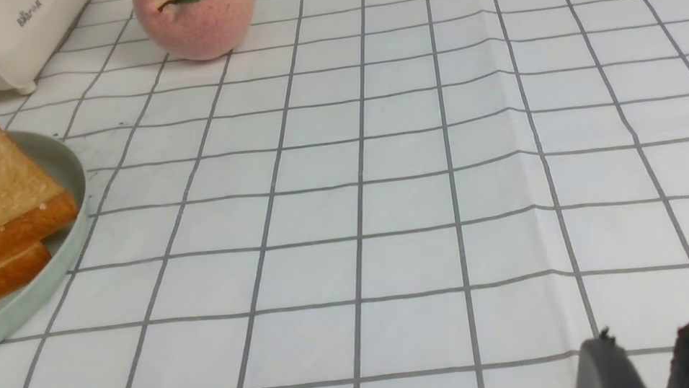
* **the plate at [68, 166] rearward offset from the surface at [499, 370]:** 13.7 centimeters
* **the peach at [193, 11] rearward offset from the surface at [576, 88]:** 6.4 centimeters
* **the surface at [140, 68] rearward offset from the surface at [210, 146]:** 8.9 centimeters
